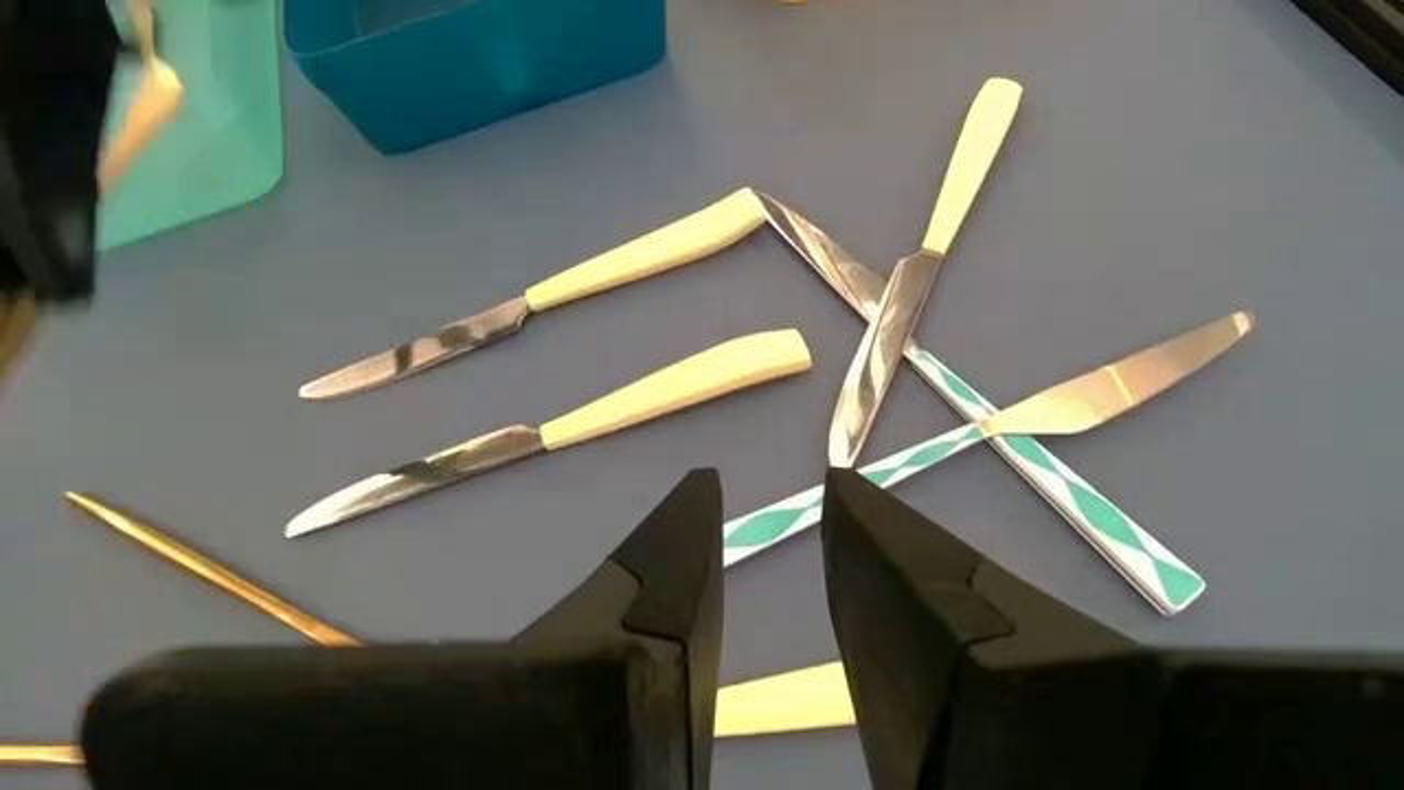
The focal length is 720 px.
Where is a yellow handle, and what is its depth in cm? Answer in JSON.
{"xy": [757, 358], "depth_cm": 27.9}
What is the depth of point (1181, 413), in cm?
25.8
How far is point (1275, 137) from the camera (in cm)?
31.2
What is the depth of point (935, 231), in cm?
30.3
